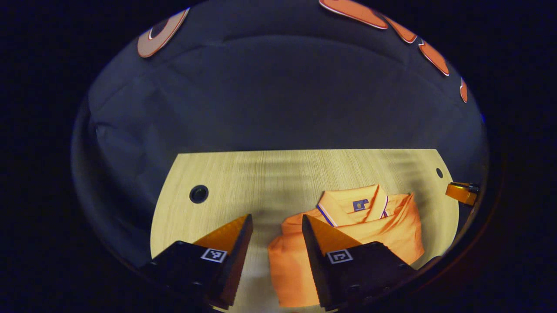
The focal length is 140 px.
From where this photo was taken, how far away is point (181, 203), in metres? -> 0.27 m
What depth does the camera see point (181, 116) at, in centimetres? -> 26 cm
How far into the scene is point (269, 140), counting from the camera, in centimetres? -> 34 cm
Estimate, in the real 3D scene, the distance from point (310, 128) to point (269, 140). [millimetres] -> 104 mm
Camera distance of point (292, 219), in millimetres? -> 247 mm
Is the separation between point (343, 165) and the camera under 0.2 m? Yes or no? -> no
